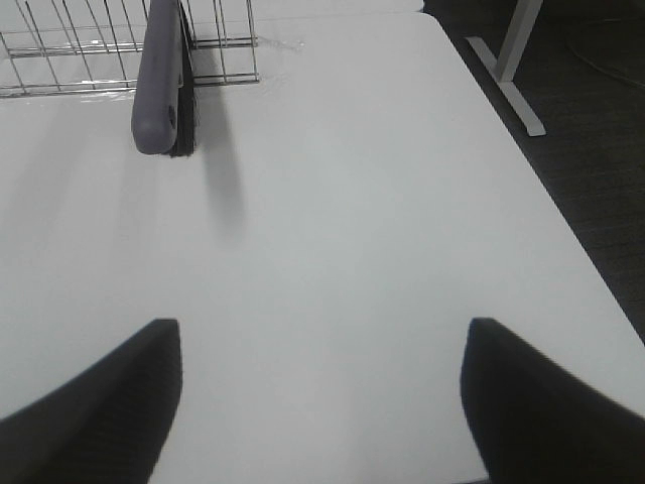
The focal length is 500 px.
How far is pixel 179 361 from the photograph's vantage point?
119mm

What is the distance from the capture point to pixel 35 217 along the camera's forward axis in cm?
43.8

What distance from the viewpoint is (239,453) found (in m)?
0.323

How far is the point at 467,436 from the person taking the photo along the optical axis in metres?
0.336

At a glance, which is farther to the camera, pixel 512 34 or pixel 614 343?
pixel 512 34

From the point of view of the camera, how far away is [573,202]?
1471 millimetres

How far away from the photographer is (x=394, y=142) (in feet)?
1.721

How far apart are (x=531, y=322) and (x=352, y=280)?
0.466 ft

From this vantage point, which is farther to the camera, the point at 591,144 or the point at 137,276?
the point at 591,144

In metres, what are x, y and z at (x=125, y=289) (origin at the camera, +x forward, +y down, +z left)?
(0.395, 0.051, 0.153)

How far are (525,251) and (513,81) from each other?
1581 mm

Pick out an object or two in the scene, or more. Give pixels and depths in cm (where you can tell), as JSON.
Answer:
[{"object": "brush", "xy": [162, 82], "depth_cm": 36.4}, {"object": "table leg", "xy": [514, 61], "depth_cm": 172.0}, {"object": "wire rack", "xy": [71, 51]}]

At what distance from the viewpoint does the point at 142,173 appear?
0.478 meters

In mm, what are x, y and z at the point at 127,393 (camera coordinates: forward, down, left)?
(89, 30, 34)

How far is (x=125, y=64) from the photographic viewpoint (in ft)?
1.934

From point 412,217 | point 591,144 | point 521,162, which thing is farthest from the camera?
point 591,144

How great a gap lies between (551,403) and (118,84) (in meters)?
0.582

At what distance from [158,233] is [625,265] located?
1.302 meters
